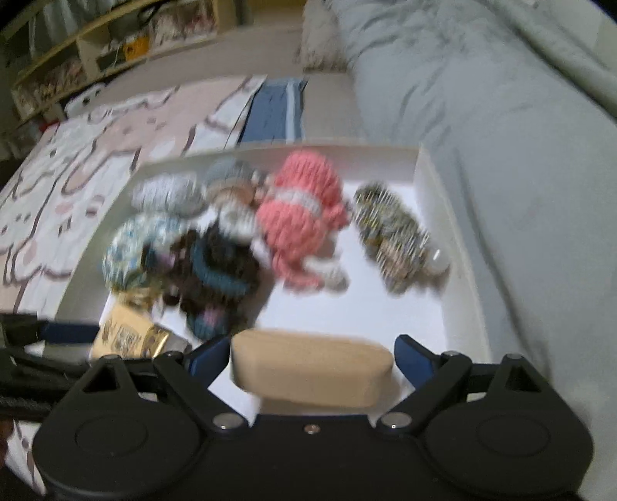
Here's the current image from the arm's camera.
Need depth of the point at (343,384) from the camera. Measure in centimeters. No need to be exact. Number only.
11
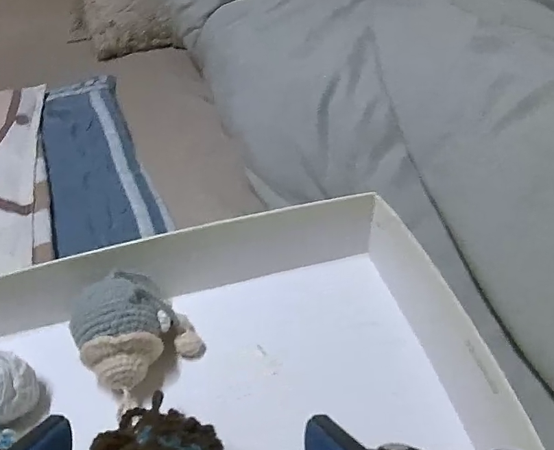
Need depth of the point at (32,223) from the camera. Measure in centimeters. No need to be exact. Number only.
36
